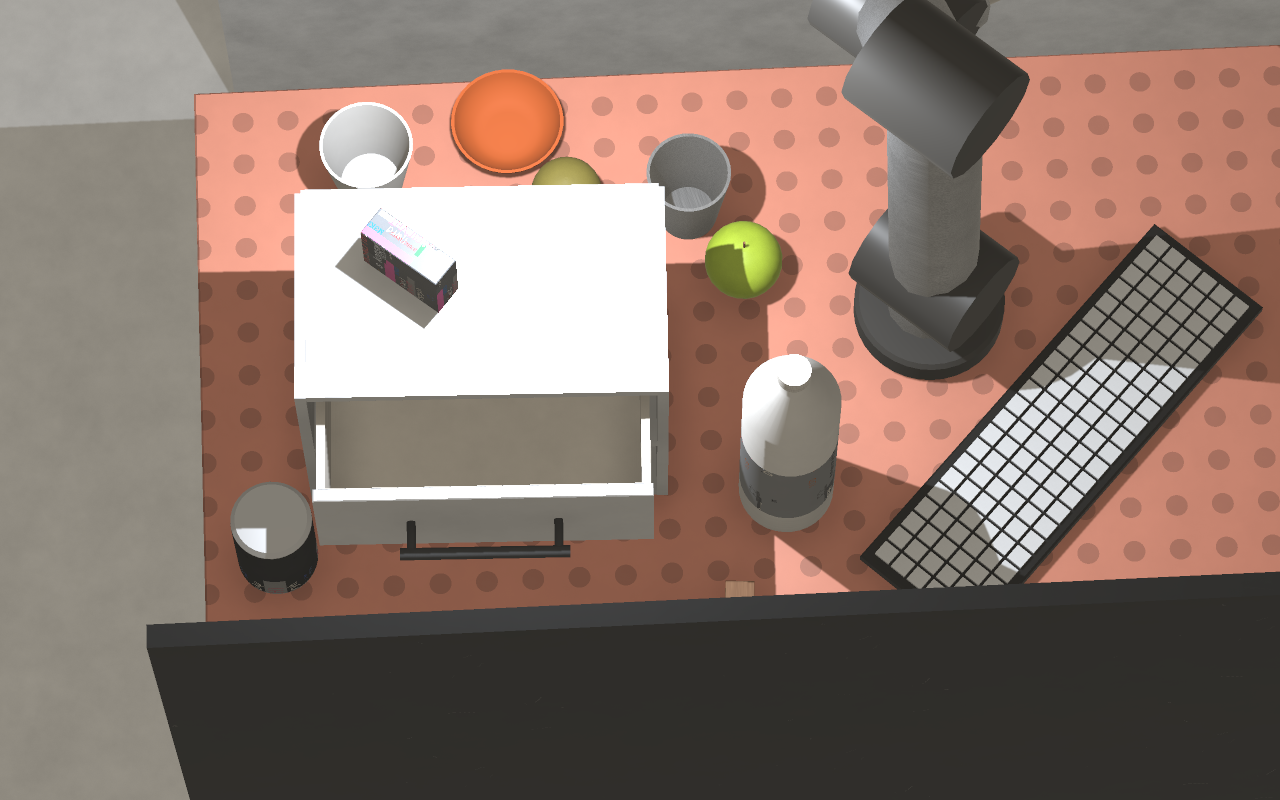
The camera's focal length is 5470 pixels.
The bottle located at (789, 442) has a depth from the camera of 4.85m.
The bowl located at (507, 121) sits 5.21m from the camera.
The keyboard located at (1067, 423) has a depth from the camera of 5.09m.
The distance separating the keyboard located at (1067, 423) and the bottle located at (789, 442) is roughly 0.36m.
